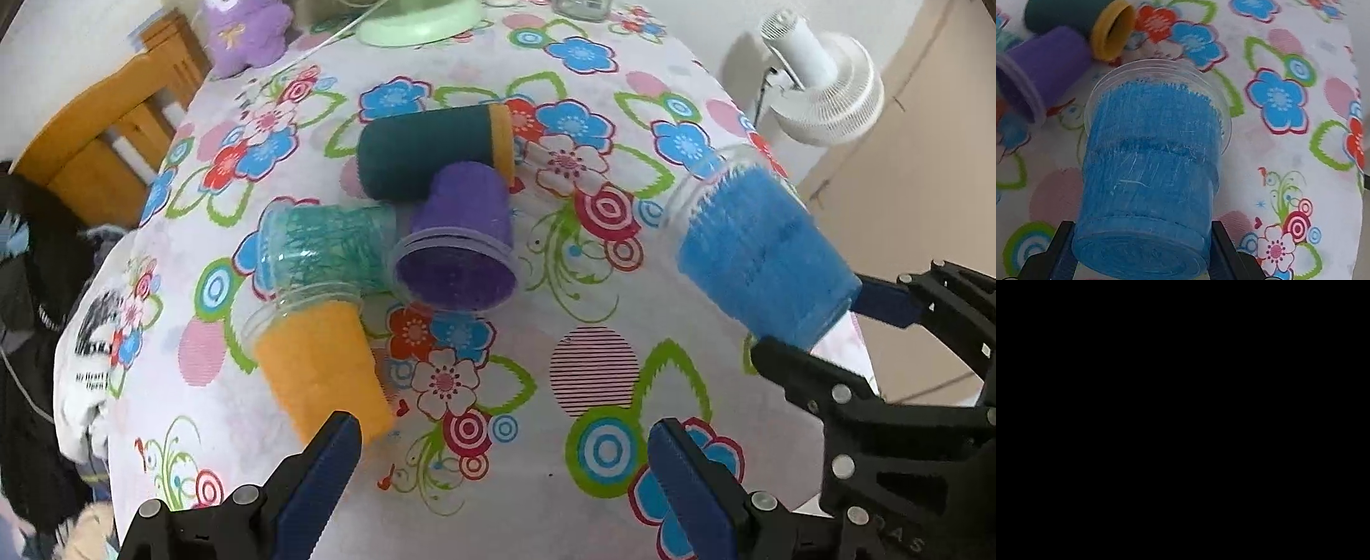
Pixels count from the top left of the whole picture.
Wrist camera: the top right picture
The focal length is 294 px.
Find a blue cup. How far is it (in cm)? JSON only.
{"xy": [1148, 171], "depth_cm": 10.2}
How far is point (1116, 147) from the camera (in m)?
0.110
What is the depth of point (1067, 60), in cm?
23.3
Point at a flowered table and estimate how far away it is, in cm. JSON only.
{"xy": [1286, 95], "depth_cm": 29.3}
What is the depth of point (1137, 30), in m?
0.314
